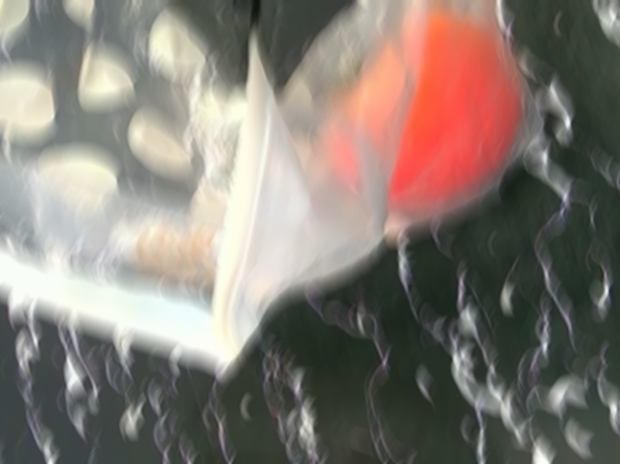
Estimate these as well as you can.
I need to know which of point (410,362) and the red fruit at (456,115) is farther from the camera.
Probably point (410,362).
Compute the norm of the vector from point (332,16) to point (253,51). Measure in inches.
Around 1 in, point to point.
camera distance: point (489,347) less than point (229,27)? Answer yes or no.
no
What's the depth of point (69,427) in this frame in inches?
Looks like 17 in.
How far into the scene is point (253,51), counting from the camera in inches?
Close to 5 in.
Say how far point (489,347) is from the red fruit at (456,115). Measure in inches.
Approximately 5 in.
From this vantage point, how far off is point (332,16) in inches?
The camera is 4 in from point (332,16).
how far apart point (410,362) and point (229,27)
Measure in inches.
That's roughly 10 in.
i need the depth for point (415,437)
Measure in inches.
Point (415,437) sits about 14 in away.
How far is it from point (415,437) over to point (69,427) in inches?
Estimated: 9 in.
